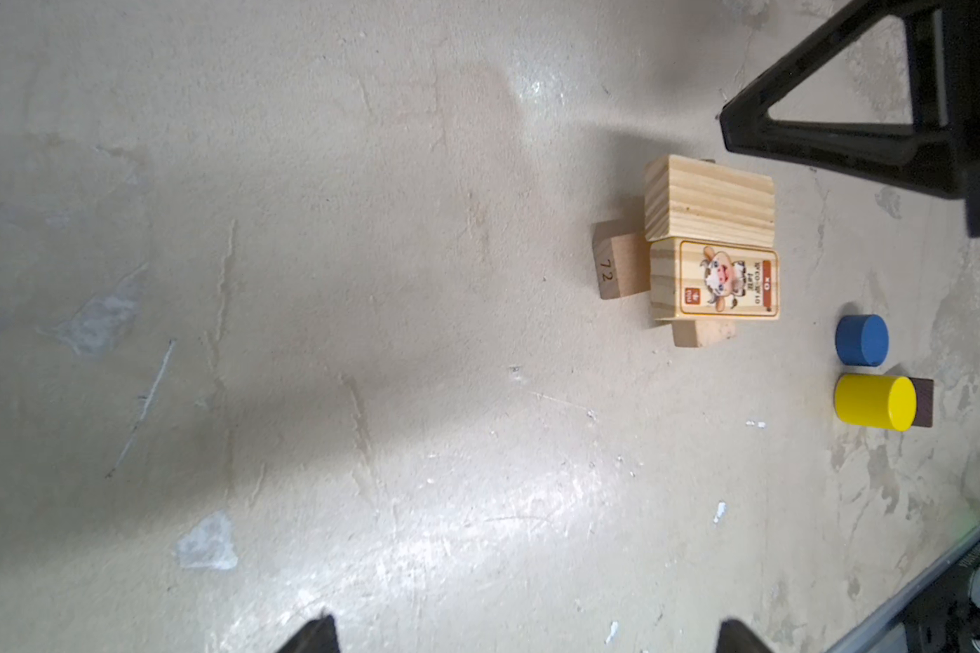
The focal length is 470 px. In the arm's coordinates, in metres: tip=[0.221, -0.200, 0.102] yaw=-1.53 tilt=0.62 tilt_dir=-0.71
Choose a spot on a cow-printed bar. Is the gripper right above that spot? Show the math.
Cow-printed bar: at (729, 280)
Spot straight below the gripper: (413, 469)
Gap right in the image ≈ 0.119 m
Gap up in the image ≈ 0.068 m
Image right, in the arm's axes = (cos(yaw), sin(yaw)) = (cos(-1.53), sin(-1.53)) = (0.041, -0.999)
Image up, in the arm's axes = (-sin(yaw), cos(yaw)) = (0.999, 0.041)
Move = gap right × image right + gap up × image up = 0.119 × (0.041, -0.999) + 0.068 × (0.999, 0.041) = (0.073, -0.116) m
New position = tip + move = (0.221, -0.200) + (0.073, -0.116) = (0.294, -0.316) m
Length of the move = √(0.073² + (-0.116)²) = 0.137 m
Lined up (within 0.02 m)? 0.137 ≥ 0.02, so no
